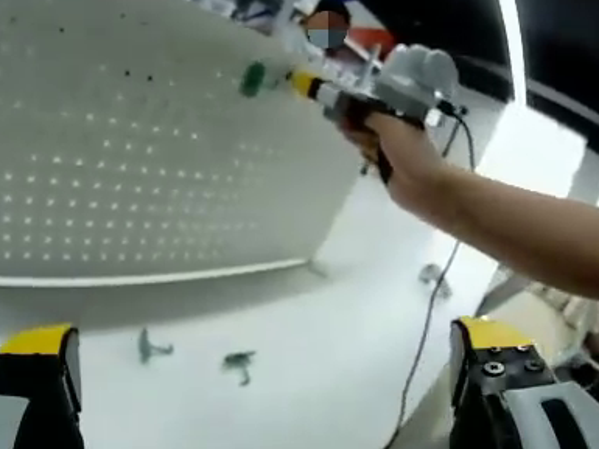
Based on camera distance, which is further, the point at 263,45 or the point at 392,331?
the point at 392,331

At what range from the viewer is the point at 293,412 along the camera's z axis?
0.36 m

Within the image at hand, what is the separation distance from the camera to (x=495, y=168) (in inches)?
187.36

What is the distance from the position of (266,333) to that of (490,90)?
594.1 cm

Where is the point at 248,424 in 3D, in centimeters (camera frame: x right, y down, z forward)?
(-4.9, 22.8, 32.1)

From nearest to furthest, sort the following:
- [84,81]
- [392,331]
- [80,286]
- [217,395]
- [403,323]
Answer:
[84,81], [217,395], [80,286], [392,331], [403,323]

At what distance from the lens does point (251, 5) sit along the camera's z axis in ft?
8.73

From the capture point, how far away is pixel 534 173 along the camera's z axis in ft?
14.40

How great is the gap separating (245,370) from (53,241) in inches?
11.11

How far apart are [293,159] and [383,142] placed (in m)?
0.23

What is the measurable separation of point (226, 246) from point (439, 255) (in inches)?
38.71

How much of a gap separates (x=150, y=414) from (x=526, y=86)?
547.0 cm

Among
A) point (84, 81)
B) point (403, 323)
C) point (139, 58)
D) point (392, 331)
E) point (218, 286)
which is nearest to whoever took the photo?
point (84, 81)

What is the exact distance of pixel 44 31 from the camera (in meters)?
0.19

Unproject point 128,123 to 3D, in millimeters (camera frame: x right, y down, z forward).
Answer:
(-178, -102, 300)

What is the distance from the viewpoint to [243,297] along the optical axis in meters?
0.53

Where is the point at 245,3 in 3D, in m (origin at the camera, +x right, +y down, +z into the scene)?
(-0.478, -2.084, 2.609)

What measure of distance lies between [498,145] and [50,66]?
5.86 meters

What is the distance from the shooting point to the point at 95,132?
0.28 metres

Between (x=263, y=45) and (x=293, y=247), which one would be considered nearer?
(x=263, y=45)

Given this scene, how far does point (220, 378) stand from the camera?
0.36m

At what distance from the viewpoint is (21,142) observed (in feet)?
0.74

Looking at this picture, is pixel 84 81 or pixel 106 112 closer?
pixel 84 81
